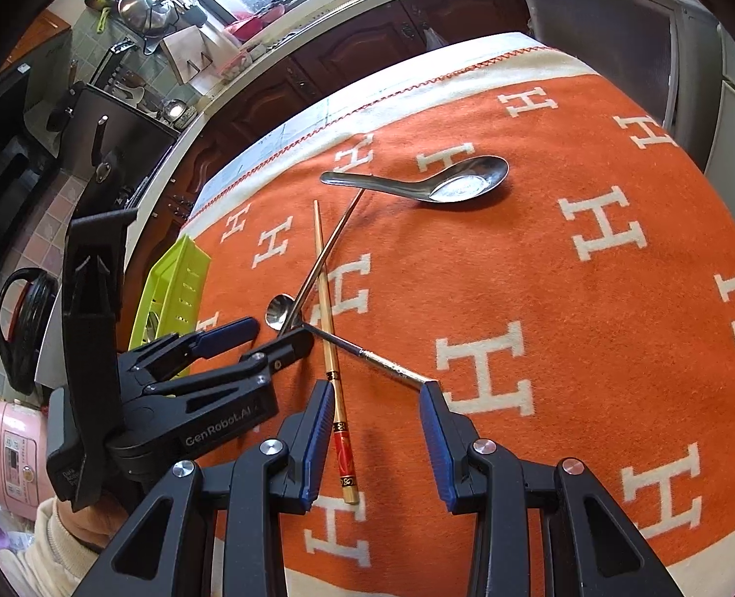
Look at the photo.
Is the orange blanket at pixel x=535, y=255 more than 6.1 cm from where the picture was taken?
yes
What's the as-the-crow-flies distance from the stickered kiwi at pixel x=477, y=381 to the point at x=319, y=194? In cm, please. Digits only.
not in view
